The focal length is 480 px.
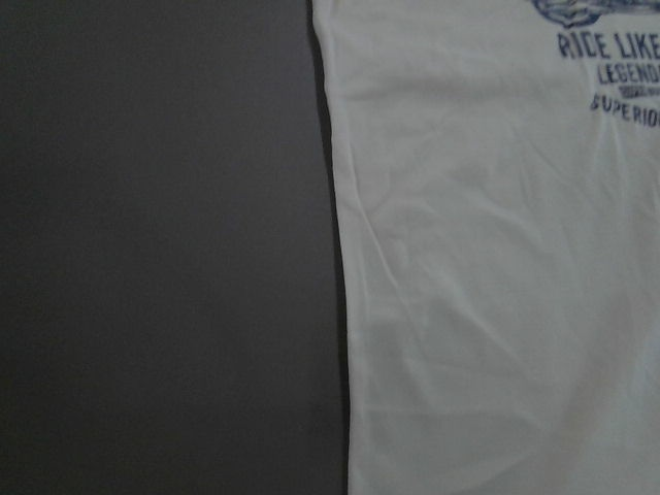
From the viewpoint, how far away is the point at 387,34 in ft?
0.758

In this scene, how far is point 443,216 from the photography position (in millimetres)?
225

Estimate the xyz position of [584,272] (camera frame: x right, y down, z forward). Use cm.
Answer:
(12.4, 1.1, 23.5)

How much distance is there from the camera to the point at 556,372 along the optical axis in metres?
0.221

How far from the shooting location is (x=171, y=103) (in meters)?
0.208

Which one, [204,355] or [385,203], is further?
[385,203]

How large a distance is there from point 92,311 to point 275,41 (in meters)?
0.144

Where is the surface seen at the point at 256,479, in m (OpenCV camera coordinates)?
(-0.029, 0.088, 0.184)

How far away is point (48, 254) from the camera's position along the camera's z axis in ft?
0.605

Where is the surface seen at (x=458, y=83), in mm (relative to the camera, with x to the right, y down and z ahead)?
(62, -82, 234)

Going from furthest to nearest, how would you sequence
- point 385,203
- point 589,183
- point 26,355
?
point 589,183, point 385,203, point 26,355

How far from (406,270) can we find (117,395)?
0.128 m

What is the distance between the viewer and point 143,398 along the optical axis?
181 millimetres

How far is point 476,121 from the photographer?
23.7 cm

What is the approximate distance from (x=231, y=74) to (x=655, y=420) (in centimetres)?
25.6

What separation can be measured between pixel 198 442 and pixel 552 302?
169 millimetres

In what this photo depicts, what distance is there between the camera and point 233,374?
0.190 metres

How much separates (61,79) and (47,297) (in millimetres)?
91

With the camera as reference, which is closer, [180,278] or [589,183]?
[180,278]

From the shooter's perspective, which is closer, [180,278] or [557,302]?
[180,278]

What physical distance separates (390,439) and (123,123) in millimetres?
173

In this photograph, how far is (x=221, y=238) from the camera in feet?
0.657

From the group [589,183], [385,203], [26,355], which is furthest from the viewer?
[589,183]
